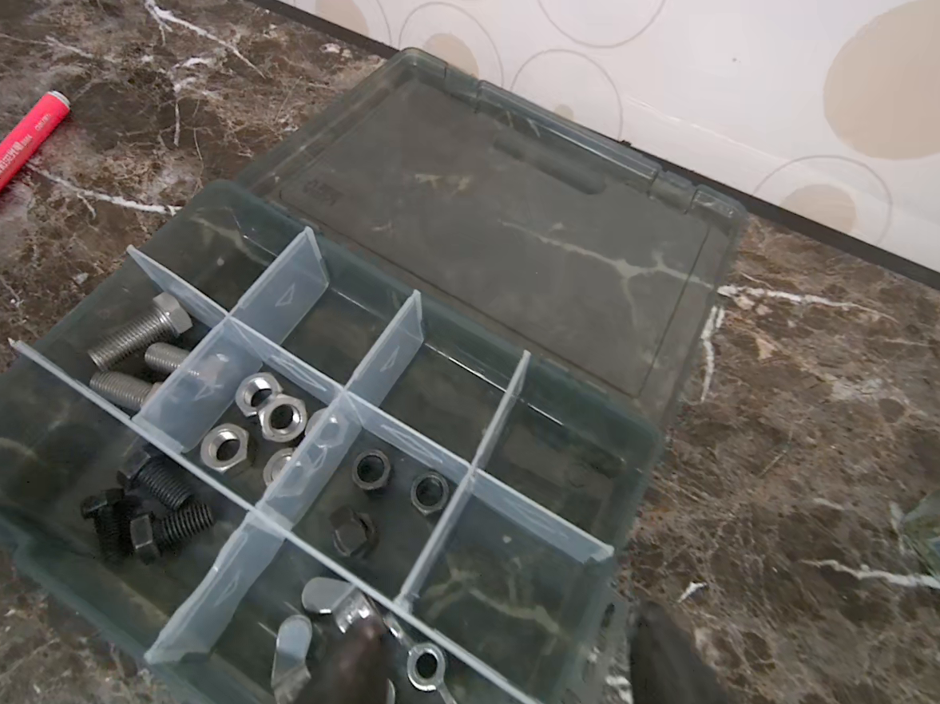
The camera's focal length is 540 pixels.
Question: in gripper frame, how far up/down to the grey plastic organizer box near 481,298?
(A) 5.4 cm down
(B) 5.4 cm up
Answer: (A) 5.4 cm down

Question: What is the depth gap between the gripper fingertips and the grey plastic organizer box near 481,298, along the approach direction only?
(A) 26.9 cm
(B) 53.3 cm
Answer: (A) 26.9 cm

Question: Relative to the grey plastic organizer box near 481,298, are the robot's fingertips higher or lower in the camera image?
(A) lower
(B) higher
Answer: (A) lower

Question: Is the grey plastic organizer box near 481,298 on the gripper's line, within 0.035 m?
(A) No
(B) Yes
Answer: (A) No

